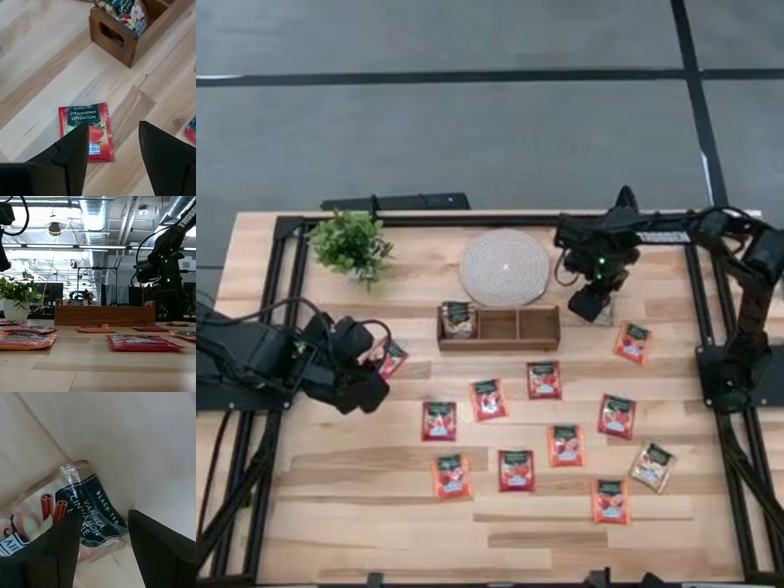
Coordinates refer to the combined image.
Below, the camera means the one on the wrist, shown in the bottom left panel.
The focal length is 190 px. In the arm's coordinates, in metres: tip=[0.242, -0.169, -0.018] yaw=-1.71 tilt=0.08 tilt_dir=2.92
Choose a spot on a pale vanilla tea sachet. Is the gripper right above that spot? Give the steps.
Pale vanilla tea sachet: at (52, 517)
Going straight down, the gripper lands at: (103, 515)
Gap right in the image ≈ -0.028 m
Gap up in the image ≈ 0.004 m
Image right, in the arm's axes = (cos(yaw), sin(yaw)) = (cos(-1.71), sin(-1.71)) = (-0.139, -0.990)
Image up, in the arm's axes = (-sin(yaw), cos(yaw)) = (0.990, -0.139)
Move = gap right × image right + gap up × image up = -0.028 × (-0.139, -0.990) + 0.004 × (0.990, -0.139) = (0.008, 0.027) m
Goal = tip + move = (0.242, -0.169) + (0.008, 0.027) = (0.250, -0.142) m
Length of the move = √(0.008² + 0.027²) = 0.028 m
Lined up (within 0.02 m)? 0.028 ≥ 0.02, so no
